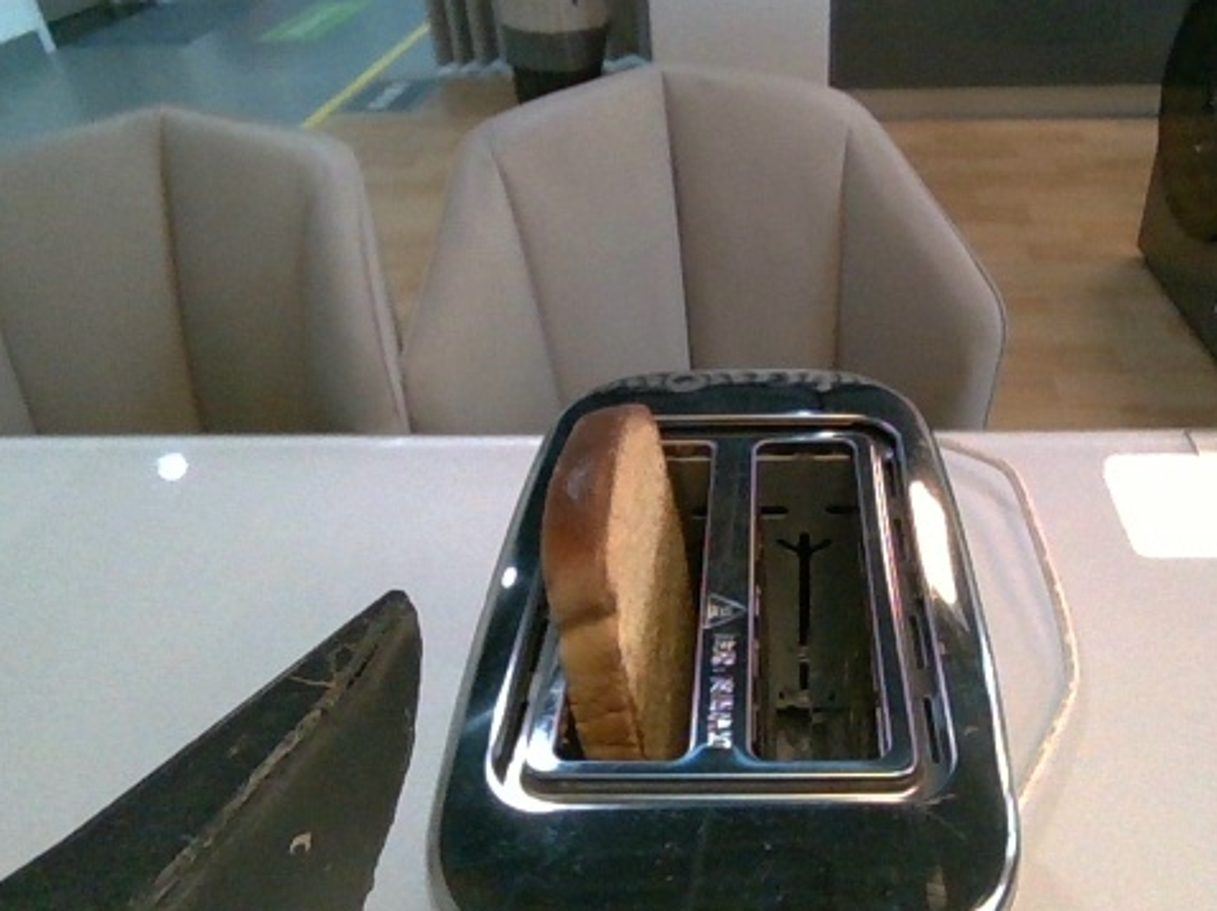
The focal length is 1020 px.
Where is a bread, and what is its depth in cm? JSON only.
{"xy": [612, 535], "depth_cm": 28.9}
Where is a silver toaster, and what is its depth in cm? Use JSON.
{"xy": [821, 856], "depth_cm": 23.8}
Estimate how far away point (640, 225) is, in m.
0.876
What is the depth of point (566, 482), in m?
0.303
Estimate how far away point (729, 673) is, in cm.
28.9
